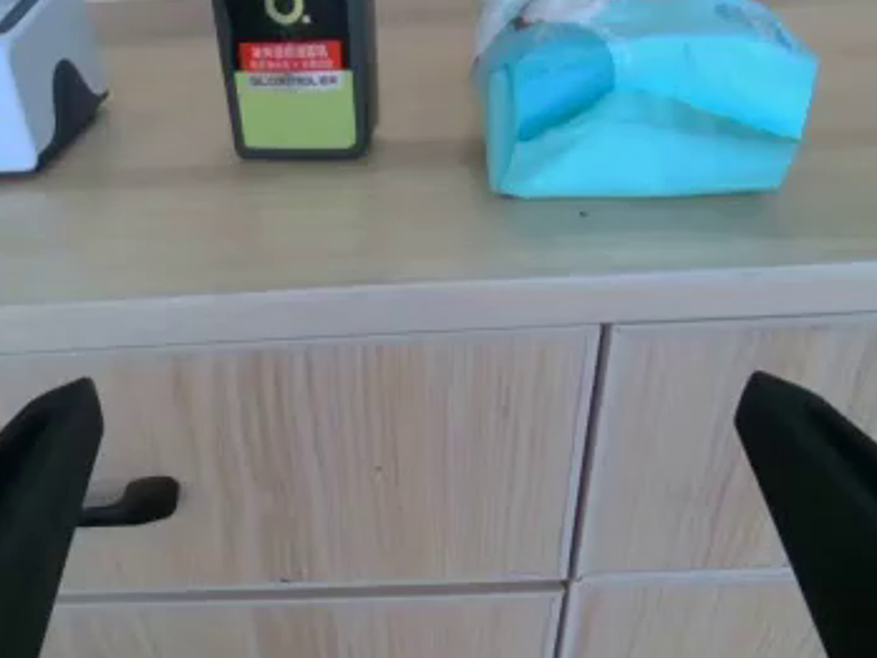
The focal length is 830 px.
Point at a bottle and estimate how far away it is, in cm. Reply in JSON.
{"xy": [293, 23], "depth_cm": 30.8}
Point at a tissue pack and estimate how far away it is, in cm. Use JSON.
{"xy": [646, 79], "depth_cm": 25.0}
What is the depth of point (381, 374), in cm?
27.3
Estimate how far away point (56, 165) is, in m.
0.368
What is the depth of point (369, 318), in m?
0.265
